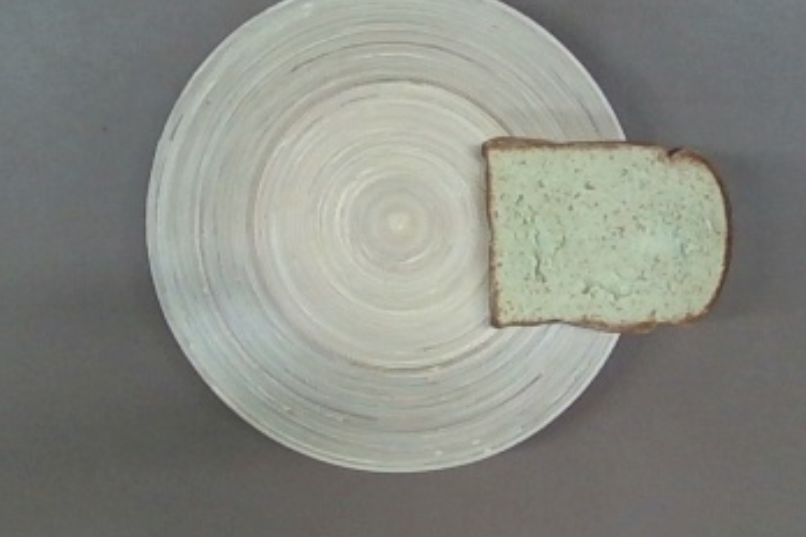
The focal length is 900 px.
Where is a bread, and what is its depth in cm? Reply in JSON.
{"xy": [607, 230], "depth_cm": 52.9}
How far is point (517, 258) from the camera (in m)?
0.544
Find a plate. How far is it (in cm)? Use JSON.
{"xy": [318, 174], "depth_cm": 56.8}
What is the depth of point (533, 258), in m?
0.541
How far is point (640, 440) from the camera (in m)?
0.597
